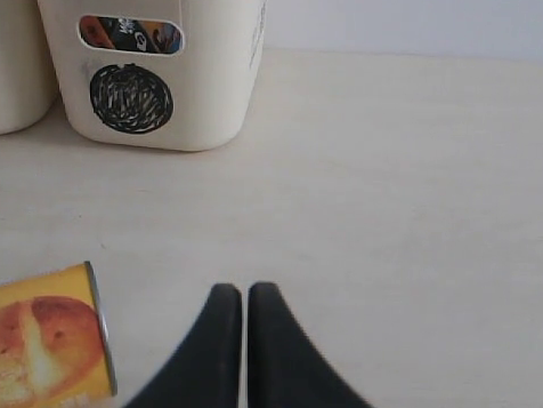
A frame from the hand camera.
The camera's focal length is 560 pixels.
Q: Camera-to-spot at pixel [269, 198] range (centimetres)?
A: Approximately 43.7 cm.
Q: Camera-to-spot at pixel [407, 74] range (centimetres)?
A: Approximately 62.2 cm.
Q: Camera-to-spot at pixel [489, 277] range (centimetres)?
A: Approximately 38.2 cm.
